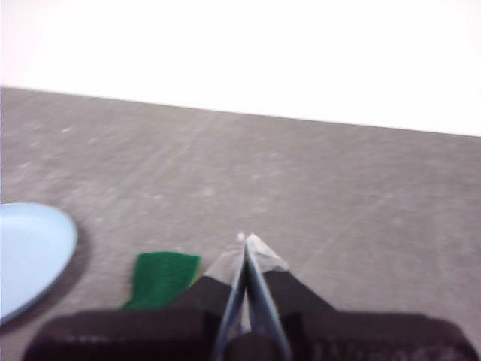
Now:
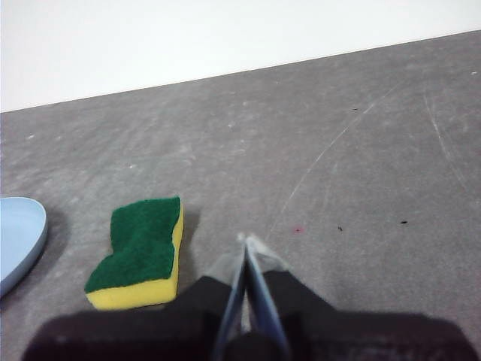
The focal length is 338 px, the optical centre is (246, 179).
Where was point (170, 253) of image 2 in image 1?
hidden
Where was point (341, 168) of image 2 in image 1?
[348, 261]
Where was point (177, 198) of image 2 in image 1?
[196, 256]
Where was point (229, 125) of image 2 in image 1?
[254, 177]
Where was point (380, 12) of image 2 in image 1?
[417, 99]
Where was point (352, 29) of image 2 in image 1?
[386, 107]
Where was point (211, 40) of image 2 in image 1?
[254, 81]
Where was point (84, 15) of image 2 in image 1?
[143, 28]
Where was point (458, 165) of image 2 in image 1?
[452, 291]
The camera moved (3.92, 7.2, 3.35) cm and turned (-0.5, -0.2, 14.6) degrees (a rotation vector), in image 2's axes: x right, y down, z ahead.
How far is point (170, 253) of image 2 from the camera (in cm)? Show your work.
Match in image 1: hidden, so can't triangulate
Estimated depth ≈ 27.4 cm
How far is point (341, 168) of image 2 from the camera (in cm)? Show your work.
Match in image 1: (348, 261)
Lens distortion: small
Without the rotation = (348, 261) rotated by (0.5, 0.2, -14.6) degrees = (366, 230)
Shift in y = 230 - 168 = 62 px
Pixels from centre = 230 - 179 = 51 px
Depth = (focal length × move down - pixels from centre × move ahead) / shift = (338 × 7.2 - 51 × 3.35) / 62 = (2433.6 - 170.85) / 62 = 2262.75 / 62 = 36.5 cm
